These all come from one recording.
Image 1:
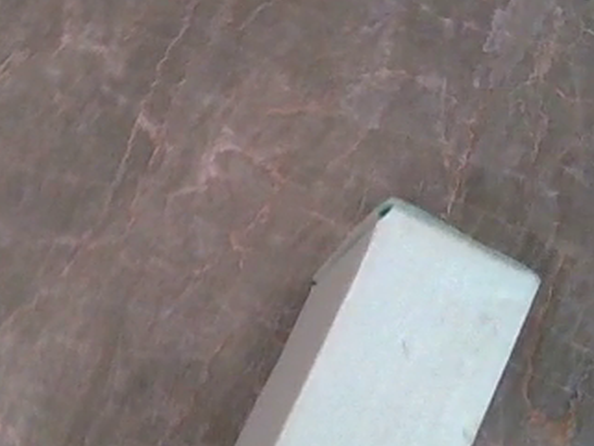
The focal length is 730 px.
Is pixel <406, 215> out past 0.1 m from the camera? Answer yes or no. Yes.
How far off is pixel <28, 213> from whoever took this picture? 0.263 m.
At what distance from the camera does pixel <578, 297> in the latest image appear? 0.291 m.
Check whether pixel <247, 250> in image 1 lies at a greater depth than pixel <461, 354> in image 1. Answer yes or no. Yes.
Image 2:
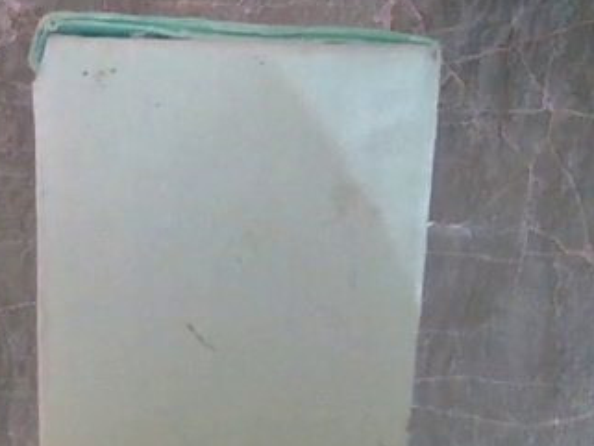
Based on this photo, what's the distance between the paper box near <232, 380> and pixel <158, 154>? 0.024 m.
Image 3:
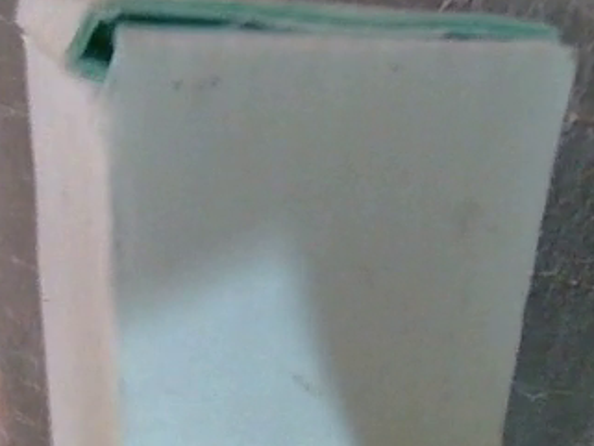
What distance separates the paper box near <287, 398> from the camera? 0.065 m.
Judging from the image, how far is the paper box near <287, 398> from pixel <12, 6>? 0.162 m.
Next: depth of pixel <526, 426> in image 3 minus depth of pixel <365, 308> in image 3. 0.074 m.
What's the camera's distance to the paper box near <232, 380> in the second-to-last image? 0.074 m.
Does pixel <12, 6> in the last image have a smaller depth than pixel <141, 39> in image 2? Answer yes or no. No.
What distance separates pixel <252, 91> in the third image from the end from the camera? 0.288 m.
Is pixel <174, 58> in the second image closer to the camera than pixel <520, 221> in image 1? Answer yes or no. Yes.
